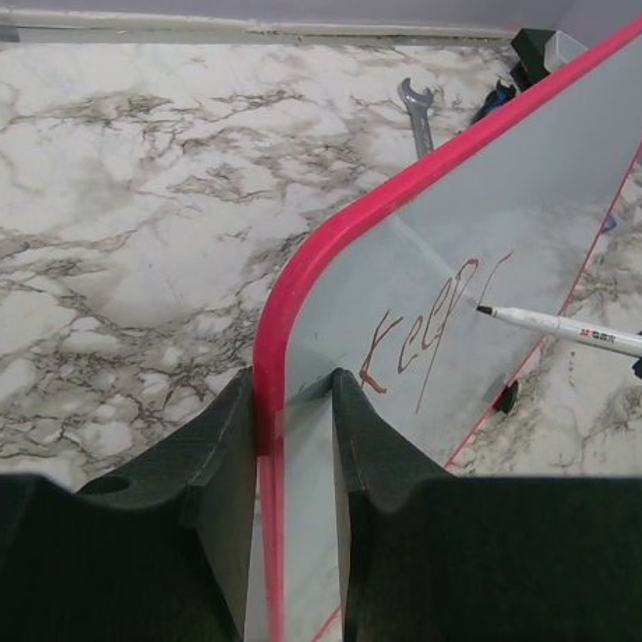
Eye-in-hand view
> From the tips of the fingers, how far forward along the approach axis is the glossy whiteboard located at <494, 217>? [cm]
About 7.2 cm.
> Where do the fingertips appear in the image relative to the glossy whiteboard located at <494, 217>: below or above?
Below.
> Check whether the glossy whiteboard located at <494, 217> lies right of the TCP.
Yes.
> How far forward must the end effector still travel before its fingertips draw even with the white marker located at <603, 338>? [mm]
About 65 mm.
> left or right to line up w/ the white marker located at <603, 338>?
Right.
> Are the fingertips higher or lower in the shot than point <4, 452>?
Higher.
